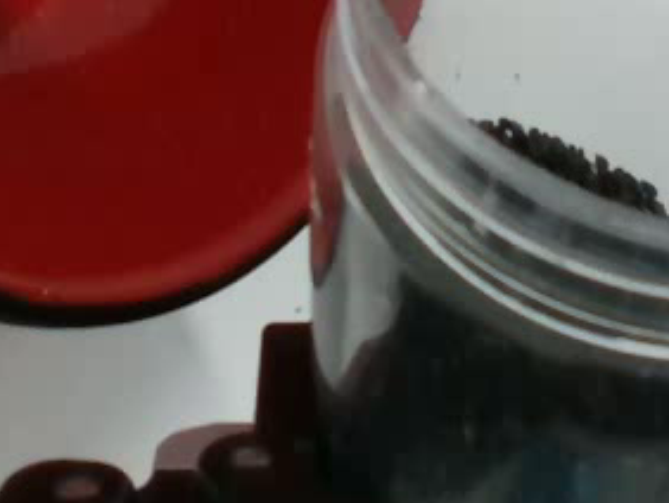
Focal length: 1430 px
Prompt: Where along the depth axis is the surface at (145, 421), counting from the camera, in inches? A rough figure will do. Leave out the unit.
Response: 12

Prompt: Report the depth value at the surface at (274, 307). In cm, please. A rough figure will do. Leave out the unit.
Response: 34

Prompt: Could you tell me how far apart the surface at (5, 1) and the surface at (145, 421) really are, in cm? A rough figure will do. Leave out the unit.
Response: 10

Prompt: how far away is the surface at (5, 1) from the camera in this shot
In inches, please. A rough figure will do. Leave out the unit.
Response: 11

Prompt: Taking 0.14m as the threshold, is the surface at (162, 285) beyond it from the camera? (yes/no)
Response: yes

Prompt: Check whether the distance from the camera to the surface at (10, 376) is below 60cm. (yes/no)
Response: yes

